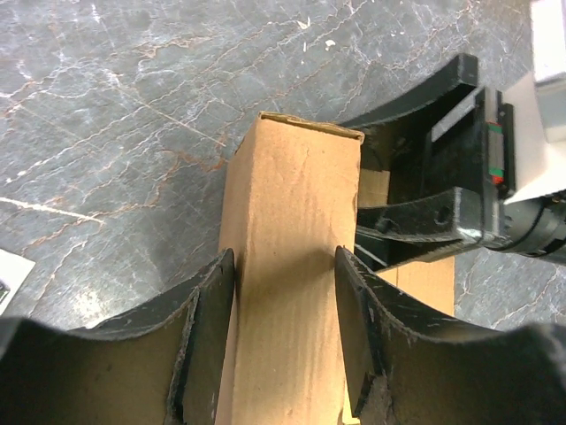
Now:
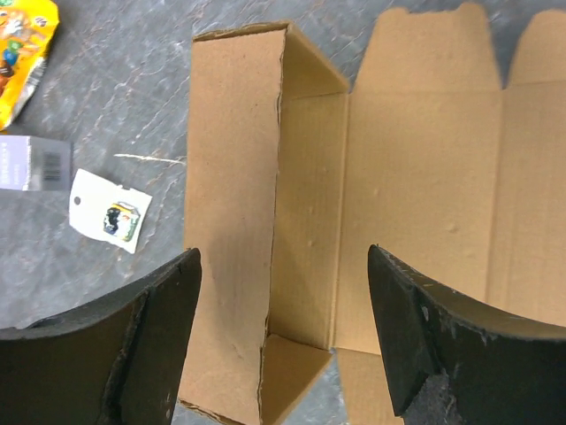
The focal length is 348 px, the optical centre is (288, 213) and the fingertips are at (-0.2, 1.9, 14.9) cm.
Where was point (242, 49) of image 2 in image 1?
[321, 144]
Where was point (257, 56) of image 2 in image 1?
[336, 156]
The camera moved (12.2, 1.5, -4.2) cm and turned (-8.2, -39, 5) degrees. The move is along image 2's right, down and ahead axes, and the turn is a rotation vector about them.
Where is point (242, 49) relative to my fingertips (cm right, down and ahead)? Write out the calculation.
Same point in image 1: (321, 144)
Lens distortion: small
With the camera's turn undone = (321, 144) rotated by (8.2, 39, -5) degrees = (626, 31)
Parallax in x = 626 - 242 = 384 px
Pixels from centre = 626 - 288 = 338 px
Depth = (focal length · move right - pixels from centre · move ahead) / parallax = (348 · 12.2 - 338 · (-4.2)) / 384 = (4245.6 - (-1419.6)) / 384 = 5665.2 / 384 = 14.8 cm
Right of the camera = (x - centre x) · depth / focal length = (242 - 288) · 14.8 / 348 = -2.0 cm
Down from the camera = (y - centre y) · depth / focal length = (49 - 213) · 14.8 / 348 = -7.0 cm
Offset = (right, down, depth) - fingertips = (-2.0, -7.0, 14.8) - (-0.2, 1.9, 14.9) = (-1.8, -8.9, -0.1) cm
Between the fingers? no
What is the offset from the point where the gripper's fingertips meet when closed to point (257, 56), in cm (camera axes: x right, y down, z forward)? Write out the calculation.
Same point in image 1: (336, 156)
Lens distortion: small
With the camera's turn undone = (336, 156) rotated by (8.2, 39, -5) degrees = (658, 42)
Parallax in x = 658 - 257 = 401 px
Pixels from centre = 658 - 288 = 370 px
Depth = (focal length · move right - pixels from centre · move ahead) / parallax = (348 · 12.2 - 370 · (-4.2)) / 401 = (4245.6 - (-1554)) / 401 = 5799.6 / 401 = 14.5 cm
Right of the camera = (x - centre x) · depth / focal length = (257 - 288) · 14.5 / 348 = -1.3 cm
Down from the camera = (y - centre y) · depth / focal length = (56 - 213) · 14.5 / 348 = -6.5 cm
Offset = (right, down, depth) - fingertips = (-1.3, -6.5, 14.5) - (-0.2, 1.9, 14.9) = (-1.1, -8.4, -0.4) cm
Between the fingers? no
